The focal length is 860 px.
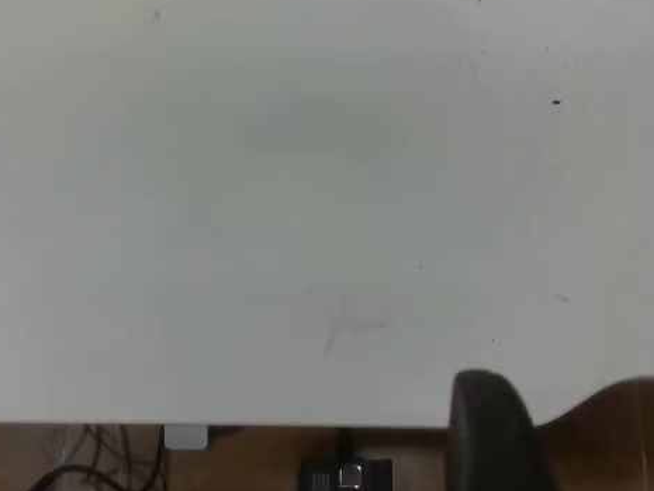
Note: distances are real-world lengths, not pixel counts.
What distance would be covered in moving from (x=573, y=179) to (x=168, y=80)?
20.6 cm

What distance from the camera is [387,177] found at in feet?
1.386

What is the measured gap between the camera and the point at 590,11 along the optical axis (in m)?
0.442

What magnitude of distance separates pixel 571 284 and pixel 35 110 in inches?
10.88

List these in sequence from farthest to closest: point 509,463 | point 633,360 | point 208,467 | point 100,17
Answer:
point 208,467 → point 100,17 → point 633,360 → point 509,463

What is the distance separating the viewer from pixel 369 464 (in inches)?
40.90

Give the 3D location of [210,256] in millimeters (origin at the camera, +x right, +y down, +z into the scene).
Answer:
(-56, 5, 413)

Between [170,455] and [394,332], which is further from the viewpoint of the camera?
[170,455]

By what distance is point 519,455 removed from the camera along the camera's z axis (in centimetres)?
10.0

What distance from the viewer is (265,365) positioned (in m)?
0.401

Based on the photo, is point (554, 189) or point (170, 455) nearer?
point (554, 189)

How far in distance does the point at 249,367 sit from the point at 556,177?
173mm

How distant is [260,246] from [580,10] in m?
0.201

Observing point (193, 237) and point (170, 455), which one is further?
point (170, 455)

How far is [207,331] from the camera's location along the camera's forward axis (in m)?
0.405

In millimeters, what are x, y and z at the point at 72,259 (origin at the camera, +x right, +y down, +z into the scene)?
(-123, 7, 413)

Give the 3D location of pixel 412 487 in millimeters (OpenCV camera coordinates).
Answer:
(106, 300, 1080)

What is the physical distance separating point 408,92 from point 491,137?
0.047m

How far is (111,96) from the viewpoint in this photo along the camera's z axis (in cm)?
43.4

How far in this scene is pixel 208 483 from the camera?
1.082 metres

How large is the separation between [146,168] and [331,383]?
140mm

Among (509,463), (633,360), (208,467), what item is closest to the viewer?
(509,463)

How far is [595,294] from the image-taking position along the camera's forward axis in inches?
16.08
